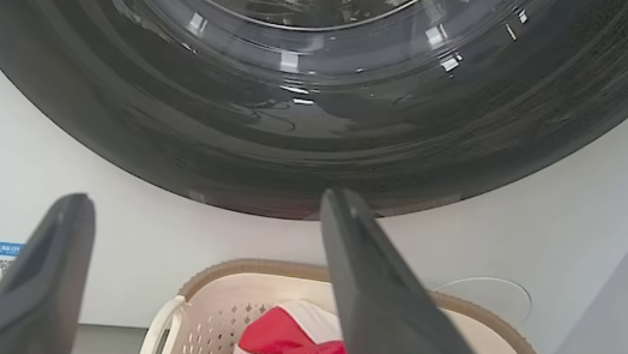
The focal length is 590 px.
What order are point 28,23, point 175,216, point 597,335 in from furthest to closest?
point 597,335 → point 175,216 → point 28,23

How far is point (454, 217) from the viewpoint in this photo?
1.619ft

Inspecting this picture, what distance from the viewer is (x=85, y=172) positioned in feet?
1.440

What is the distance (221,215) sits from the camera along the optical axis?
478mm

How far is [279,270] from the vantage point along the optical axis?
1.676 ft

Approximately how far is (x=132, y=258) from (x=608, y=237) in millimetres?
392

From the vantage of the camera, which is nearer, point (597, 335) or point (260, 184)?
point (260, 184)

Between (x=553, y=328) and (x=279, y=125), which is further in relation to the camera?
(x=553, y=328)

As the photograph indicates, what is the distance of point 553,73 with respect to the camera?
1.240 ft

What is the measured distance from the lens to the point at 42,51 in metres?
0.335

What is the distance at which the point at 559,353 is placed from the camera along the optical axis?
0.658m

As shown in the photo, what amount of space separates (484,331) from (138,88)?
0.331m

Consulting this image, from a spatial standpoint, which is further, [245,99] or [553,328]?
[553,328]

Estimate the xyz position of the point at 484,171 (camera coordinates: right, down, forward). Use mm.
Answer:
(110, -5, 412)

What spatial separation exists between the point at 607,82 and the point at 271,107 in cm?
20.1

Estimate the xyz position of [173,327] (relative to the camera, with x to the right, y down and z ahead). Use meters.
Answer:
(-0.111, 0.118, 0.463)

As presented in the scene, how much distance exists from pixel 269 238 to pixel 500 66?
0.739ft

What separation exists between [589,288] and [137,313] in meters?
0.405

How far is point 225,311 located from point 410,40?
273 millimetres

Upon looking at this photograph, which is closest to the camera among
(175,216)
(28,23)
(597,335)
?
(28,23)

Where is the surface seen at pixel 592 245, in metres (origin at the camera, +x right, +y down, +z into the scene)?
(0.222, 0.053, 0.525)

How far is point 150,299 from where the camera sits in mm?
548

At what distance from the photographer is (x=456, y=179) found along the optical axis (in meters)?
0.416
